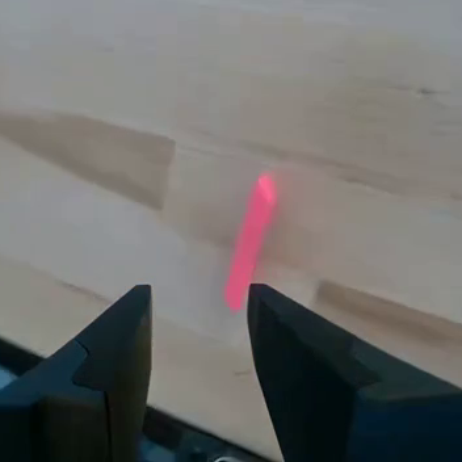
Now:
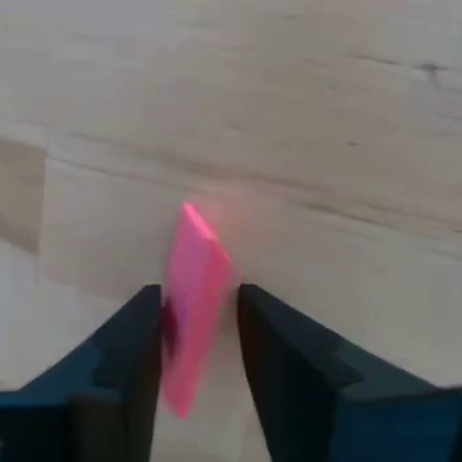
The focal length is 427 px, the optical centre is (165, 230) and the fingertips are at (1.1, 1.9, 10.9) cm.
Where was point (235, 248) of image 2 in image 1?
[293, 205]
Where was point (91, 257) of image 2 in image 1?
[197, 212]
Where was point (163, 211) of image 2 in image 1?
[247, 180]
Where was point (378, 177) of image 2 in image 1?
[392, 160]
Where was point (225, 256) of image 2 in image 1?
[282, 211]
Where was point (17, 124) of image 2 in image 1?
[157, 124]
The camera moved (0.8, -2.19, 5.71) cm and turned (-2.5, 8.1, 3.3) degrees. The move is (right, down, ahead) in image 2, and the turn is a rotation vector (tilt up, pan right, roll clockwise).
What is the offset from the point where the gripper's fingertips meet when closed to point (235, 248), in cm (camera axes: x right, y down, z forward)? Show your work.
In image 1: (293, 205)
Lens distortion: small
With the camera's turn undone = (293, 205) rotated by (2.5, -8.1, -3.3) degrees = (228, 182)
Shift in y = 182 - 248 = -66 px
Pixels from centre = 182 - 230 = -48 px
Depth = (focal length * move down - pixels from centre * move ahead) / shift = (427 * (-2.19) - (-48) * 5.71) / (-66) = (-935.13 - (-274.08)) / (-66) = -661.05 / (-66) = 10.0 cm
Right of the camera = (x - centre x) * depth / focal length = (235 - 165) * 10.0 / 427 = 1.6 cm
Down from the camera = (y - centre y) * depth / focal length = (248 - 230) * 10.0 / 427 = 0.4 cm
From the fingertips = (right, down, depth) - fingertips = (1.6, 0.4, 10.0) - (1.1, 1.9, 10.9) = (0.5, -1.5, -0.9) cm
Between the fingers? maybe
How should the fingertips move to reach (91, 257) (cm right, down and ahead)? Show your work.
In image 1: (197, 212)
Lens distortion: small
With the camera's turn undone = (197, 212) rotated by (2.5, -8.1, -3.3) degrees = (135, 193)
Shift in y = 193 - 257 = -64 px
Pixels from centre = 193 - 230 = -37 px
Depth = (focal length * move down - pixels from centre * move ahead) / shift = (427 * (-2.19) - (-37) * 5.71) / (-64) = (-935.13 - (-211.27)) / (-64) = -723.86 / (-64) = 11.3 cm
Right of the camera = (x - centre x) * depth / focal length = (91 - 165) * 11.3 / 427 = -2.0 cm
Down from the camera = (y - centre y) * depth / focal length = (257 - 230) * 11.3 / 427 = 0.7 cm
From the fingertips = (right, down, depth) - fingertips = (-2.0, 0.7, 11.3) - (1.1, 1.9, 10.9) = (-3.1, -1.2, 0.4) cm
Between the fingers? maybe
